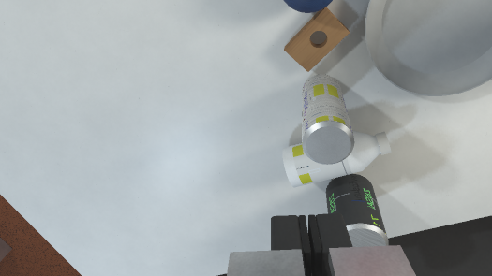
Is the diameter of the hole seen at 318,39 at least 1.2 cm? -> yep
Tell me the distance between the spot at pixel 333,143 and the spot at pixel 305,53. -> 13.3 cm
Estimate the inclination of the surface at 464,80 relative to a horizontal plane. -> 41°
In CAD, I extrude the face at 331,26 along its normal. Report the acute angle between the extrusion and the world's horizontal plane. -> 90°
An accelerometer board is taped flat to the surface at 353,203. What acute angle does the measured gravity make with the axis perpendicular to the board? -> 90°
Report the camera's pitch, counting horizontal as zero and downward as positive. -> 57°
